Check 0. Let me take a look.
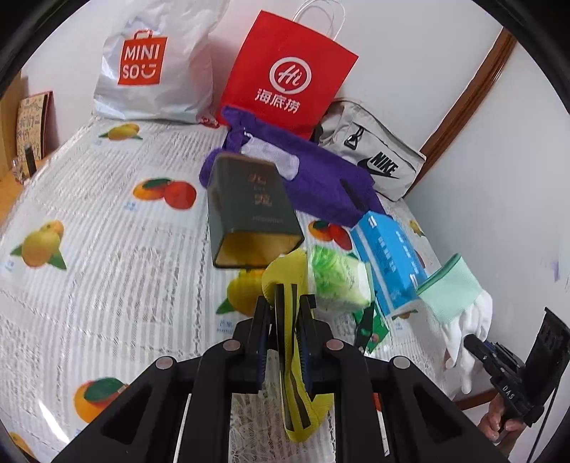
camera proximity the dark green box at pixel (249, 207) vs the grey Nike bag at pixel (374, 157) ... The dark green box.
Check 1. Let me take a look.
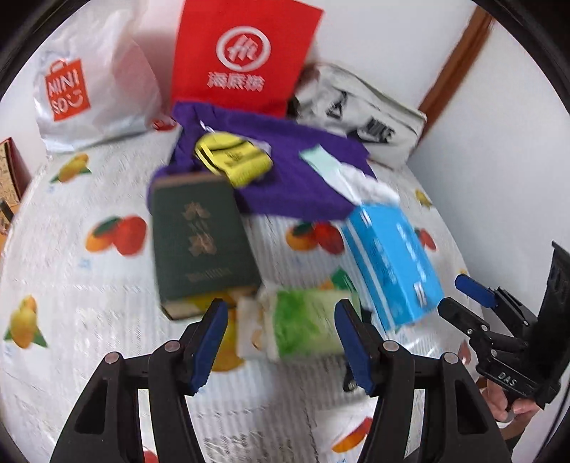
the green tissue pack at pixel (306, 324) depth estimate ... 15.5 centimeters.
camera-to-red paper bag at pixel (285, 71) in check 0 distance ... 33.4 centimeters.
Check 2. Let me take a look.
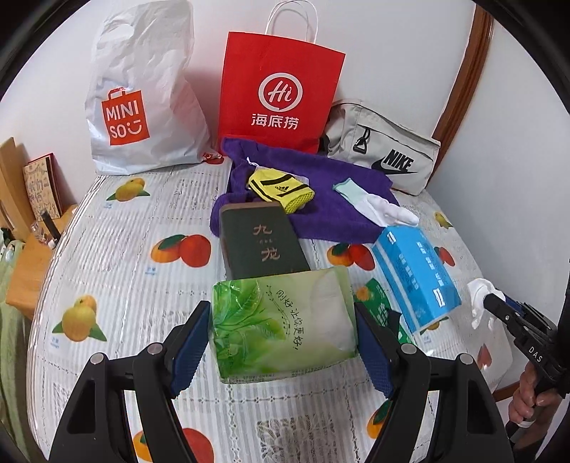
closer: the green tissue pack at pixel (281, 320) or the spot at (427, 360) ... The spot at (427, 360).
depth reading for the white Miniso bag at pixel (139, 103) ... 22.6 centimeters.
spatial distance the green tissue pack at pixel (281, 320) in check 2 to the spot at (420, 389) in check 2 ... 7.0 centimeters.
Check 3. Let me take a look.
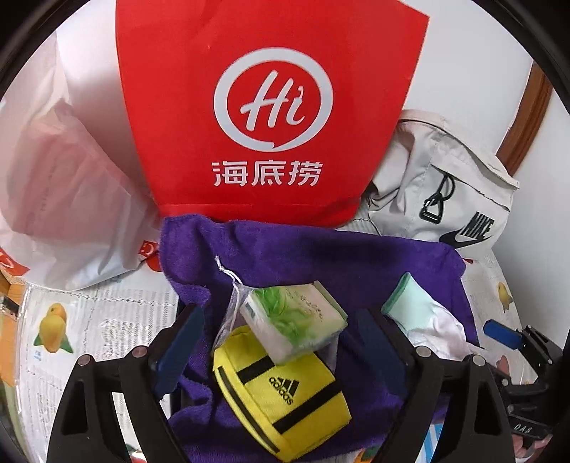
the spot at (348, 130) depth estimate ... 15.8 centimeters.
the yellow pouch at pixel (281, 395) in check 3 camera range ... 13.1 centimeters.
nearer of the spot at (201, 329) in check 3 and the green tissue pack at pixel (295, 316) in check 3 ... The spot at (201, 329) in check 3.
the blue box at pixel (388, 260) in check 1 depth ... 22.6 centimeters.
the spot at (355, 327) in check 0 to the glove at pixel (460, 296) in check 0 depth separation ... 6.5 centimeters.
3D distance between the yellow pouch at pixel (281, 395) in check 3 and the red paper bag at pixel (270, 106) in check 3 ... 20.7 centimeters.
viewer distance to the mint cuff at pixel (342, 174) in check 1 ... 34.3 centimeters.
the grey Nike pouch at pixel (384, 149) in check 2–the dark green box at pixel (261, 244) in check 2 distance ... 40.9 centimeters.
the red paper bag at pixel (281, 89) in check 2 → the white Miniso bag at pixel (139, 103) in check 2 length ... 26.0 centimeters.
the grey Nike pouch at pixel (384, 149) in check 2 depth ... 43.8 centimeters.
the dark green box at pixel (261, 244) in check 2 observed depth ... 22.1 centimeters.
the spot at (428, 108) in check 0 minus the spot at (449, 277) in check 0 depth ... 33.6 centimeters.
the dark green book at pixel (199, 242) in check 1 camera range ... 15.7 centimeters.
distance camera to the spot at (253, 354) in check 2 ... 9.4 centimeters.
